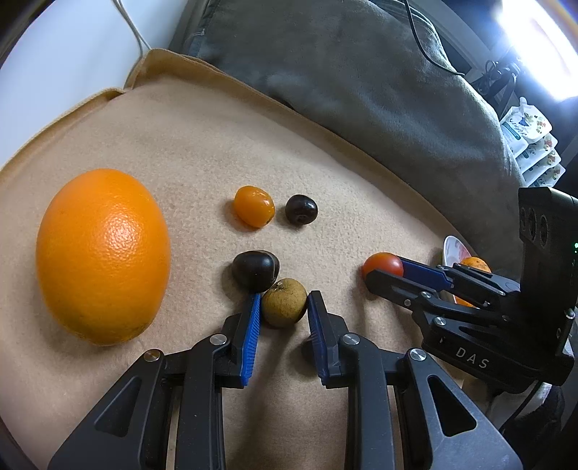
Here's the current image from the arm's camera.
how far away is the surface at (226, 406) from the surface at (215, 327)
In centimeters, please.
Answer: 4.2 centimeters
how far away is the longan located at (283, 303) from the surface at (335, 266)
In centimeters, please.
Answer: 6.3 centimeters
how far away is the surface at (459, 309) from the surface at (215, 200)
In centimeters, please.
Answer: 16.7 centimeters
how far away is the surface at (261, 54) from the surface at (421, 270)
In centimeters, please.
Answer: 27.4 centimeters
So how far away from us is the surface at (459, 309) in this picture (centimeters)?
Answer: 9.4 centimeters
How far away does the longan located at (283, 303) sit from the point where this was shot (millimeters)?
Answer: 111 millimeters
